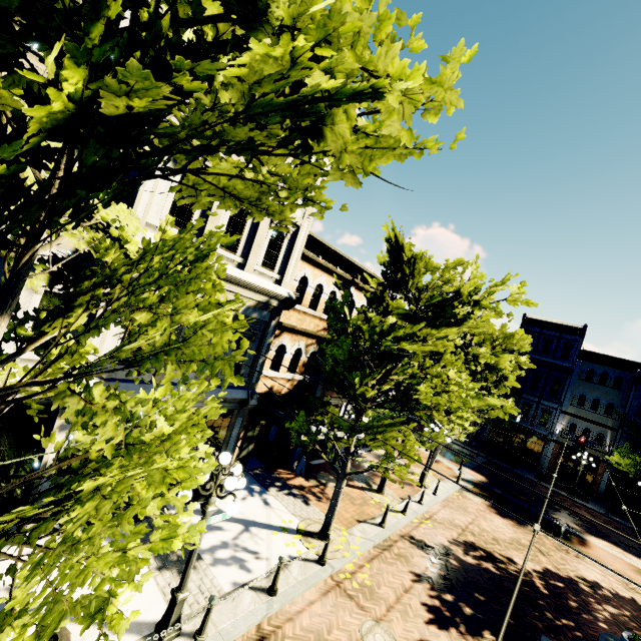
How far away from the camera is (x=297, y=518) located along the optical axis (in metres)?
11.2

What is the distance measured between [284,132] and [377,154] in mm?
1072

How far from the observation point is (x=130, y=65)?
138 centimetres

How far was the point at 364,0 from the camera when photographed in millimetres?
1938

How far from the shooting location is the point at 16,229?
2.23 metres

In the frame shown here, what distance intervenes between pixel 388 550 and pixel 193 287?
1183 cm

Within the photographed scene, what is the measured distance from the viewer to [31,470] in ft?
24.8

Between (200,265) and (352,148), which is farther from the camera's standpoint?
(200,265)

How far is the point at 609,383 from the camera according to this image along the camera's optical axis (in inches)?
1126

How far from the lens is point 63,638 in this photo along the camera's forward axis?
4.89 meters

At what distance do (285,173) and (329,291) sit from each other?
943 centimetres

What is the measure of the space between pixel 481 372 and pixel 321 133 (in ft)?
57.8

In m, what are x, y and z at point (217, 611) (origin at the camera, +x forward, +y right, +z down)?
(7.04, -2.26, 6.39)

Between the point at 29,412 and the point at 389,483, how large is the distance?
1579cm

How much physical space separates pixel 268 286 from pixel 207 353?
718 centimetres

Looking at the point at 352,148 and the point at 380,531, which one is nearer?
the point at 352,148

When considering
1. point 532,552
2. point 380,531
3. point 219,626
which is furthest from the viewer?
point 532,552

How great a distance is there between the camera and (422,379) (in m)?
9.73

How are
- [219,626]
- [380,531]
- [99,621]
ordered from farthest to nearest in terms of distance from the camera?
[380,531]
[219,626]
[99,621]

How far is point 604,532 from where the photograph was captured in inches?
800

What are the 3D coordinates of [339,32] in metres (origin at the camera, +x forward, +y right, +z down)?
(2.10, 0.12, -1.89)

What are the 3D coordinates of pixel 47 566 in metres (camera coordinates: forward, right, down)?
(2.89, -2.46, 2.22)

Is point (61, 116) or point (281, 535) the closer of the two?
point (61, 116)
